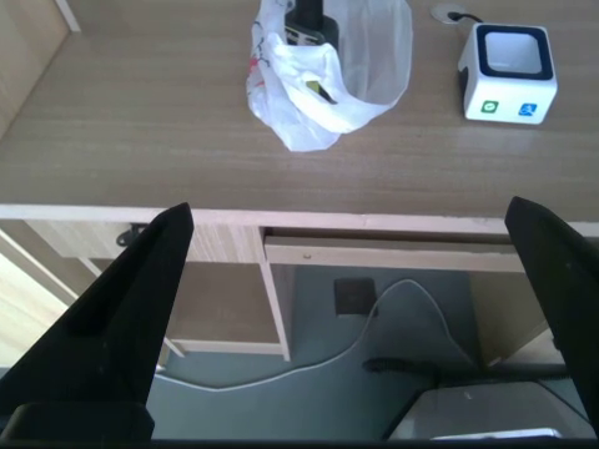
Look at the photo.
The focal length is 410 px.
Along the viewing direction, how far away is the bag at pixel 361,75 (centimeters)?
54 centimetres

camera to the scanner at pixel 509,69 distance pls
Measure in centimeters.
48 centimetres

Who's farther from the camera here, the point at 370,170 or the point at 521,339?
The point at 521,339

